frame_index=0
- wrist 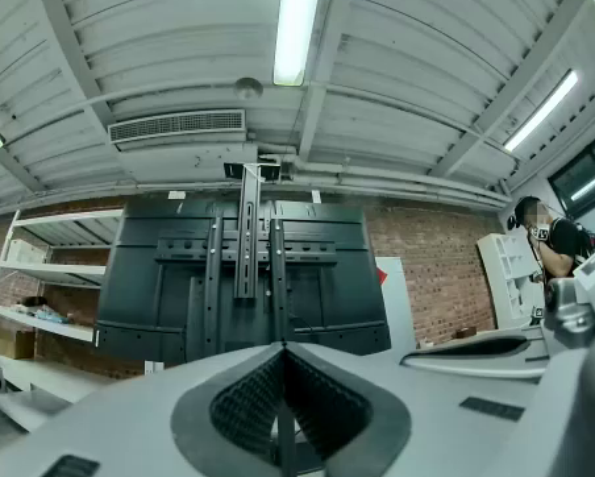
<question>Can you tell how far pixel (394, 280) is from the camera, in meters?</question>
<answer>That's 1.21m.</answer>
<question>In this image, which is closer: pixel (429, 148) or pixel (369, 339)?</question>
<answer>Pixel (369, 339) is closer.</answer>
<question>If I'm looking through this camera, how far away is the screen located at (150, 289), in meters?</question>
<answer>0.60m or so.</answer>
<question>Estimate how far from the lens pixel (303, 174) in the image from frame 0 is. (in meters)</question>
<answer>Around 1.96m.</answer>
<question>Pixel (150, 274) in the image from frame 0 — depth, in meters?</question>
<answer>Depth: 0.62m.</answer>
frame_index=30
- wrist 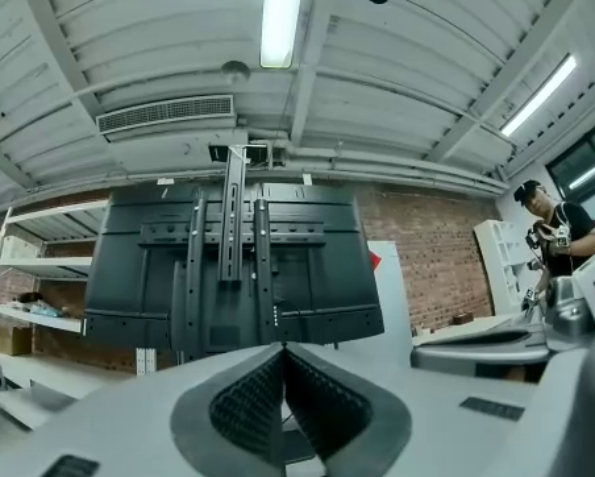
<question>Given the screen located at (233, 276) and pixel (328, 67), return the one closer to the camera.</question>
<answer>The screen located at (233, 276), I think.</answer>
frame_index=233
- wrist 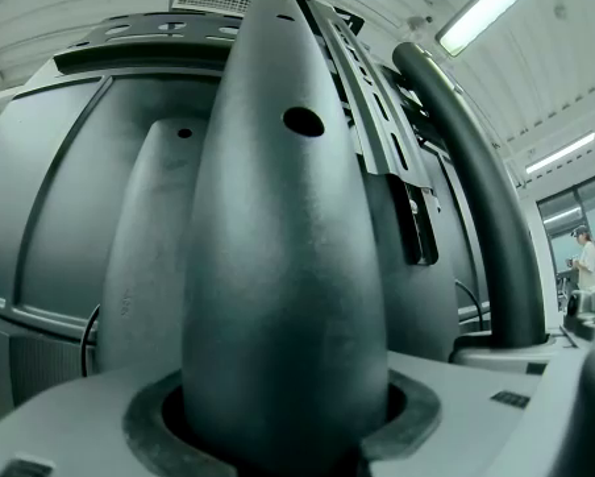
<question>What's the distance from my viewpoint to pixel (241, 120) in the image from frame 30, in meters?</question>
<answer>About 1.68m.</answer>
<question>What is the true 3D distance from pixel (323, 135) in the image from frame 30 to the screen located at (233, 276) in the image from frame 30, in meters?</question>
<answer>roughly 1.97m</answer>
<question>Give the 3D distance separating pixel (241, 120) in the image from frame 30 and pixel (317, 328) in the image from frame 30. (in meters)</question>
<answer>It's about 1.86m.</answer>
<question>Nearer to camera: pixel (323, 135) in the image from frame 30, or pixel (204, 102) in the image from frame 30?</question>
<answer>Pixel (204, 102) in the image from frame 30 is nearer.</answer>
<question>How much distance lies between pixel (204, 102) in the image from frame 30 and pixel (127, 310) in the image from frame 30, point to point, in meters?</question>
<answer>About 1.55m apart.</answer>
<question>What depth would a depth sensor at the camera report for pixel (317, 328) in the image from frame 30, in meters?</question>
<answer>I'd estimate 0.64m.</answer>
